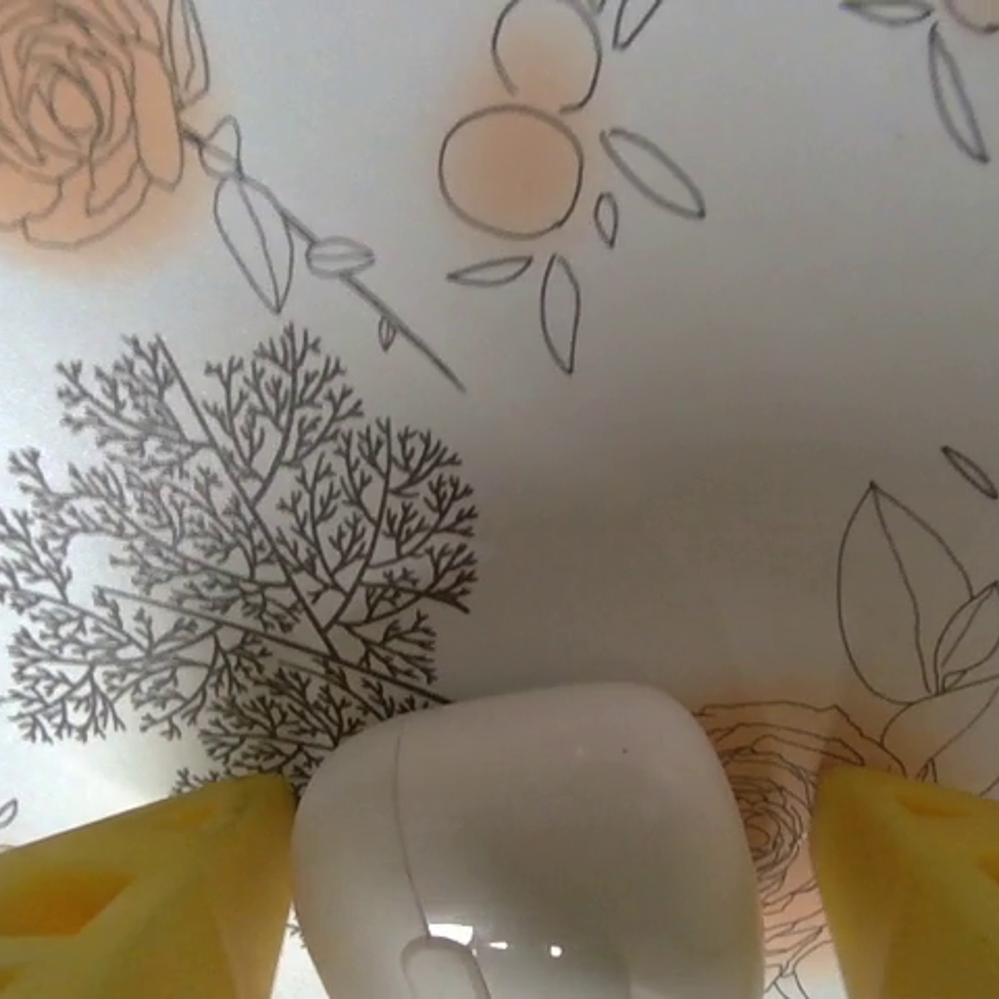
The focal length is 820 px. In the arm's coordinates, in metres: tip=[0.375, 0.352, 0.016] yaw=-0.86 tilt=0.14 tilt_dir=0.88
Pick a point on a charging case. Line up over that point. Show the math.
Charging case: pixel (529, 854)
Spot straight below the gripper: (555, 808)
Error right in the picture ≈ -0.002 m
Error up in the picture ≈ 0.010 m, after correcting for the viewing angle (in raw pixels, the point is below the landing spot)
Picture right, in the arm's axes = (cos(yaw), sin(yaw)) = (cos(-0.86), sin(-0.86)) = (0.652, -0.758)
Picture up, in the arm's axes = (-sin(yaw), cos(yaw)) = (0.758, 0.652)
Move = error right × picture right + error up × picture up = -0.002 × (0.652, -0.758) + 0.010 × (0.758, 0.652) = (0.006, 0.008) m
New position = tip + move = (0.375, 0.352) + (0.006, 0.008) = (0.381, 0.360) m
Length of the move = √(0.006² + 0.008²) = 0.010 m
Lined up before moving (within 0.02 m)? 0.010 < 0.02, so yes
